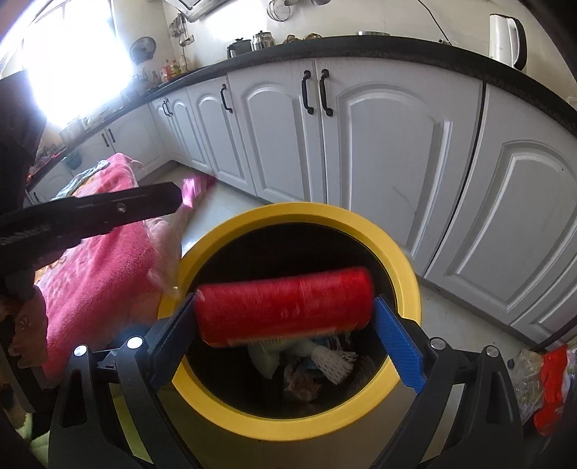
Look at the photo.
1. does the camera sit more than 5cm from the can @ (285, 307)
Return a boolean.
True
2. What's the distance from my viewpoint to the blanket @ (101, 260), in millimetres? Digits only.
200
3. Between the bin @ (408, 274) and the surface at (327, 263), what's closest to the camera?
bin @ (408, 274)
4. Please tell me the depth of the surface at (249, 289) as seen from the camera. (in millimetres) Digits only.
100
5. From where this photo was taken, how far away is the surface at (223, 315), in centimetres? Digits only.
9.4
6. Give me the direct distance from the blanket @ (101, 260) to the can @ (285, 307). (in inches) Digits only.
9.9
